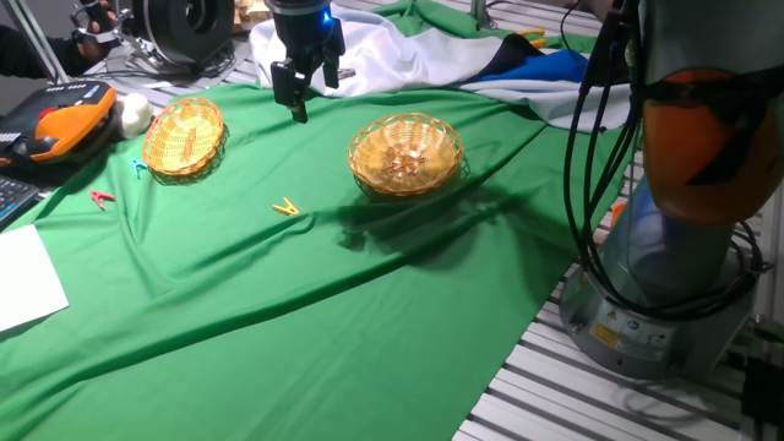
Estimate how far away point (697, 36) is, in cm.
45.8
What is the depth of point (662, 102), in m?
0.493
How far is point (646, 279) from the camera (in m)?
0.662
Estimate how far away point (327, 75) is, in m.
0.849
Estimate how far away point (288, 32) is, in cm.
71.7
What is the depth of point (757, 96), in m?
0.453
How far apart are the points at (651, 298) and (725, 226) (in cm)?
19.0
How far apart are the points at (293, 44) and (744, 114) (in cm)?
51.3
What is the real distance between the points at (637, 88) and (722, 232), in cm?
15.1
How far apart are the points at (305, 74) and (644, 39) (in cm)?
43.0
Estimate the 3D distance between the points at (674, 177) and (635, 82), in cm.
9.6
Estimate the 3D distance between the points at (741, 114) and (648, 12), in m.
0.116
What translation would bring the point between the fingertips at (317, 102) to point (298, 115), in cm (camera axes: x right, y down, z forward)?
-2.1, 2.9, -4.7
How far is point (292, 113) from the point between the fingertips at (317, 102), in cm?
5.9
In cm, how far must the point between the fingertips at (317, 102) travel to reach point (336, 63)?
6.3
